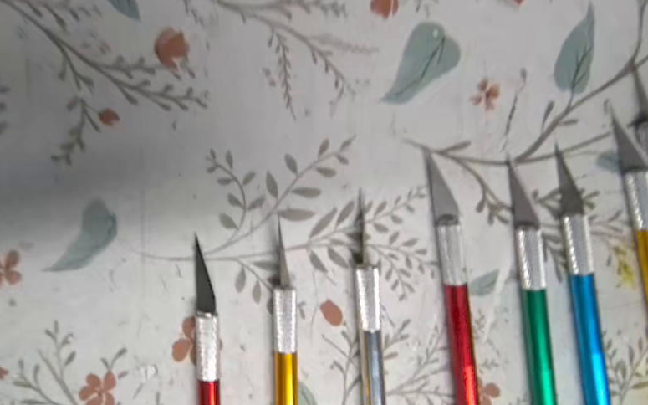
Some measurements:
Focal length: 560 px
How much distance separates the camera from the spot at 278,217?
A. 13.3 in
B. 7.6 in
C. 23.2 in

B

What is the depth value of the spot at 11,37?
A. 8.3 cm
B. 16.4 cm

B

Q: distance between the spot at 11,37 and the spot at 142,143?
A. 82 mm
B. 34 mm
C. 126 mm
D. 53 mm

D

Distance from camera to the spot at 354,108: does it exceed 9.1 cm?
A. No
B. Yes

B

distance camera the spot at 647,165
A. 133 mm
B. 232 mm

B

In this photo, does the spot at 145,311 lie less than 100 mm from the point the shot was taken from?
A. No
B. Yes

A

